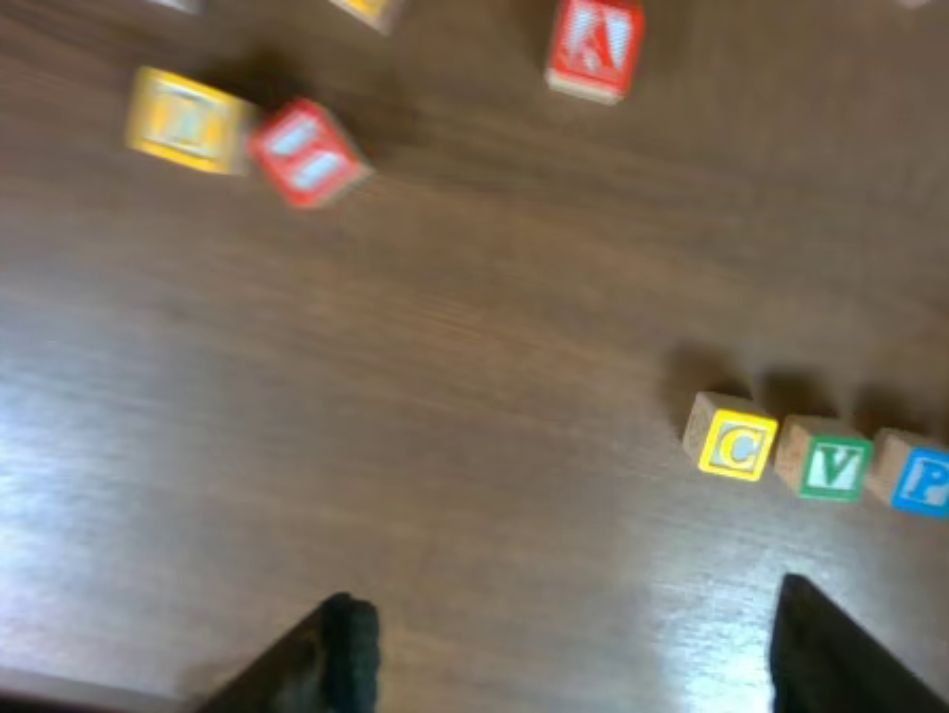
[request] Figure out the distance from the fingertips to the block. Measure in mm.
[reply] 229
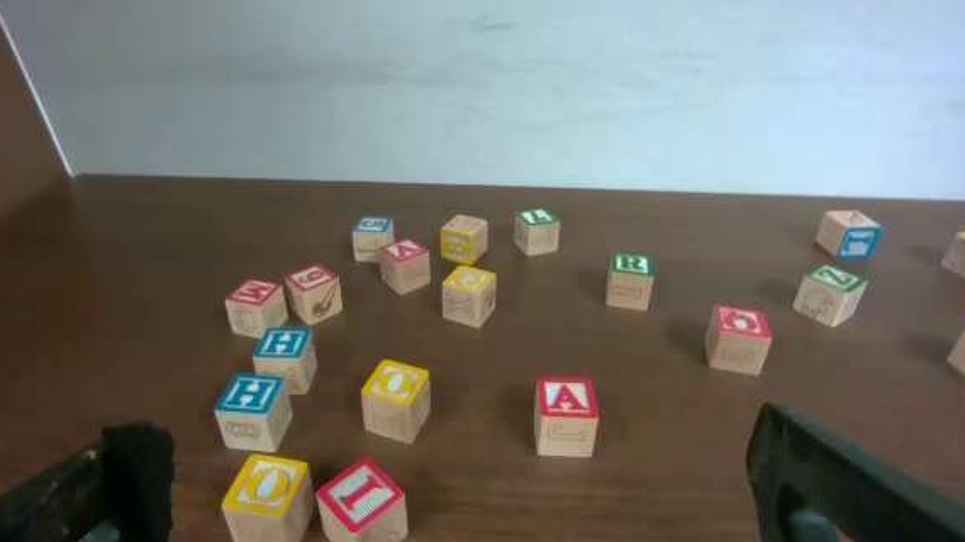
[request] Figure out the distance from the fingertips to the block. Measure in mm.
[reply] 216
